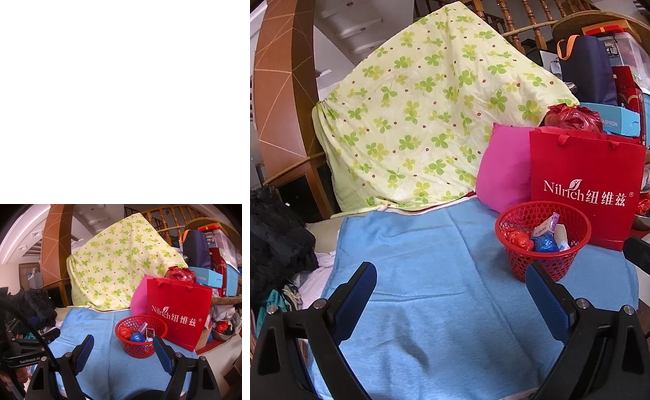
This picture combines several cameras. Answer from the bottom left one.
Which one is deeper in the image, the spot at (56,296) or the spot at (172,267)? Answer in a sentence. Of the spot at (172,267) and the spot at (56,296), the more distant from the viewpoint is the spot at (56,296).
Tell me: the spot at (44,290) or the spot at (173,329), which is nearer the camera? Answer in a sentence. Comparing the spot at (44,290) and the spot at (173,329), the smaller distance from the camera belongs to the spot at (173,329).
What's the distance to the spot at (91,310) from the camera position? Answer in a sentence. Seen from the camera, the spot at (91,310) lies at a depth of 91.7 centimeters.
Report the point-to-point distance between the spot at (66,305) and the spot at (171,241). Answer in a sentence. A string stretched from the spot at (66,305) to the spot at (171,241) would measure 179.6 centimeters.
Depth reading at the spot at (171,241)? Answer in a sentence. In camera coordinates, the spot at (171,241) has a depth of 97.8 centimeters.
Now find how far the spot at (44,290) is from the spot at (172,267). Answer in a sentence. In the real scene, the spot at (172,267) and the spot at (44,290) are separated by 145.3 centimeters, point to point.
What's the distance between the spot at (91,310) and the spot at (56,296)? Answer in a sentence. Measured point to point, the spot at (91,310) and the spot at (56,296) are 65.0 centimeters apart.
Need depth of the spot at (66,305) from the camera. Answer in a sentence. From the look of it, the spot at (66,305) is 109.6 centimeters from the camera.
